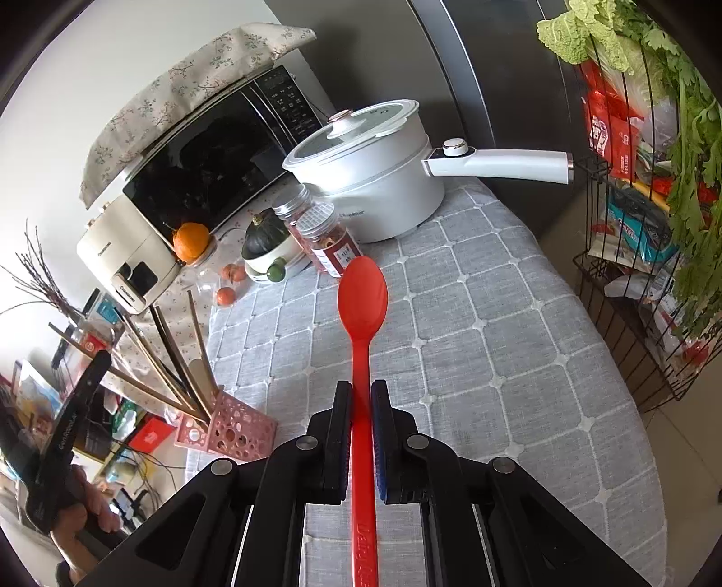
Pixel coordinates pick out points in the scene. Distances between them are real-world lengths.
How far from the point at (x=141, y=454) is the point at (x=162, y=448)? about 13.7 centimeters
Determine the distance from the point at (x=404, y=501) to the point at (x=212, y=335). about 53.6 centimeters
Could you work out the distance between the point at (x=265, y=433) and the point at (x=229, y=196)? about 50.0 centimeters
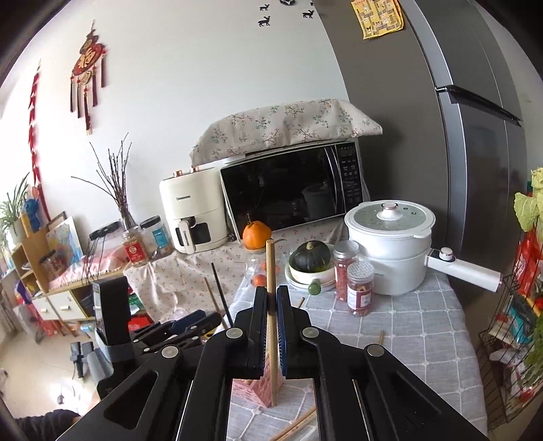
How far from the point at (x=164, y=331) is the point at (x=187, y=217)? about 52.6 centimeters
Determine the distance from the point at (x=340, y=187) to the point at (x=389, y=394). about 65.7 centimeters
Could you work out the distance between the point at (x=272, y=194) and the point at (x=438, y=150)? about 53.1 centimeters
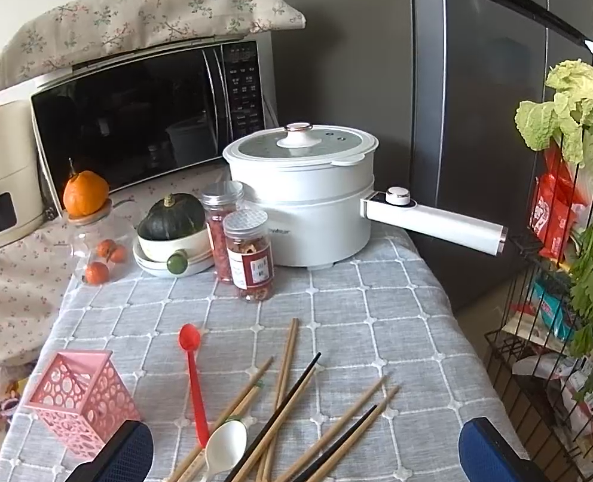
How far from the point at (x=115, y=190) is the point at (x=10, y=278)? about 29.7 centimeters
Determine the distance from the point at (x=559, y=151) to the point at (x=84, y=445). about 59.8 centimeters
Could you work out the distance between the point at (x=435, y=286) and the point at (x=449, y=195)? about 22.4 centimeters
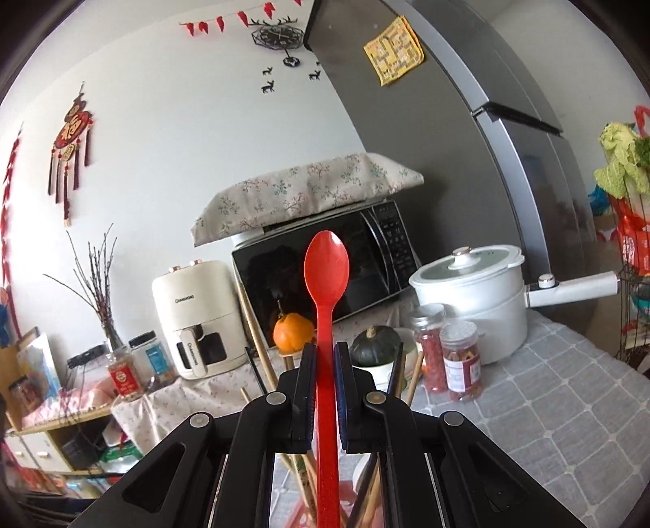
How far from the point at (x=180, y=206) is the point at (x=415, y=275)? about 80.9 centimeters
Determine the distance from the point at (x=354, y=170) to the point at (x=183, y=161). about 67.9 centimeters
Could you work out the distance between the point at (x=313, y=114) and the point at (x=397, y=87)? about 42.3 centimeters
